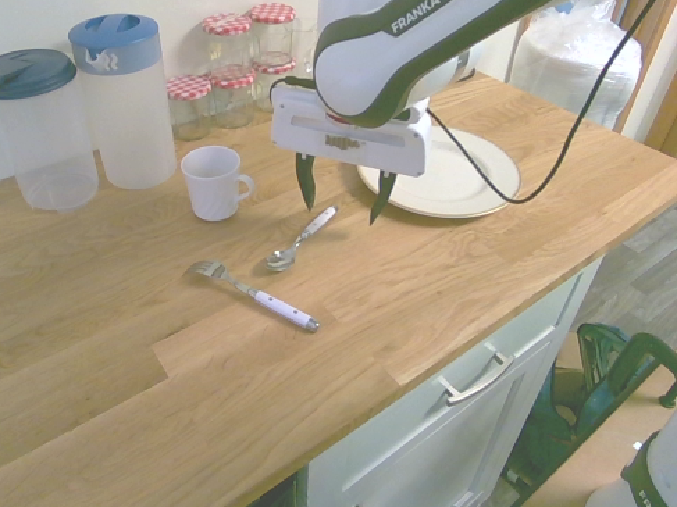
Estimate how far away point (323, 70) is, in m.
0.48
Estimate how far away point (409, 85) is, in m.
0.44
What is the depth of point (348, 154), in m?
0.68
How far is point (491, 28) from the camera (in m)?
0.38
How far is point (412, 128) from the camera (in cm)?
61.1
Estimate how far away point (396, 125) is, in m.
0.61
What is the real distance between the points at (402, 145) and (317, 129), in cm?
10.5
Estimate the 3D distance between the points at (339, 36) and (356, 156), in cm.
23.1
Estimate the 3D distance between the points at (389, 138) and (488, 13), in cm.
27.2
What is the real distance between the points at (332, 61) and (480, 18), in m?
0.13
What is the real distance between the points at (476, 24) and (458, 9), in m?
0.02
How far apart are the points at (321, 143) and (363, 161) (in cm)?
5.6
